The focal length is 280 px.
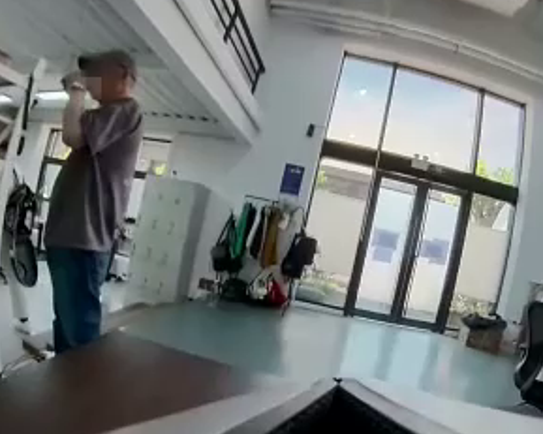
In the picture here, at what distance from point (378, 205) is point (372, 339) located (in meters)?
2.124

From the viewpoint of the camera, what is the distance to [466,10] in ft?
12.200

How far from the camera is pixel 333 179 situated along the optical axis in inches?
177.47

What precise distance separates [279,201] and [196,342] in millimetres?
2272

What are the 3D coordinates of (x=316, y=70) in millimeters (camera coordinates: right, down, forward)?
(666, -2444, 4454)

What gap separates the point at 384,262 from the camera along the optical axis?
4.254 metres

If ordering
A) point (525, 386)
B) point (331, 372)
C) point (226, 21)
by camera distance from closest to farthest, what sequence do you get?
point (525, 386), point (331, 372), point (226, 21)

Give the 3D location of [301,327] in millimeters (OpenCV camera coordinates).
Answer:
(343, 1390, 3393)

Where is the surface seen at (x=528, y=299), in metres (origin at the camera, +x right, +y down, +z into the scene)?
(4.179, 1.332, 3.350)

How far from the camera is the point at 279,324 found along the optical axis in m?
3.425

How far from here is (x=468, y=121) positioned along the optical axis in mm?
4141

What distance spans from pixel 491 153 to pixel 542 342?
3970 millimetres

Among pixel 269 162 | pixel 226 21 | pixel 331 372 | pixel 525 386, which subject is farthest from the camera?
pixel 269 162

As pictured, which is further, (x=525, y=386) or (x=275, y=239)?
(x=275, y=239)

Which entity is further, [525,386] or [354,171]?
[354,171]

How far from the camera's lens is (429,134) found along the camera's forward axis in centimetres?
425.7

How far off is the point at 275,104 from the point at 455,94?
10.498 feet

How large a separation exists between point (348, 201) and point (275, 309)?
202.6 centimetres

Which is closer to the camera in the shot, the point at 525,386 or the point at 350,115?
the point at 525,386

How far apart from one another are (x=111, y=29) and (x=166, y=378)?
3102 mm

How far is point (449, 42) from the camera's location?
12.082 feet

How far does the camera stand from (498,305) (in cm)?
365.6

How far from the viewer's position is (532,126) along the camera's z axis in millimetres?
3610
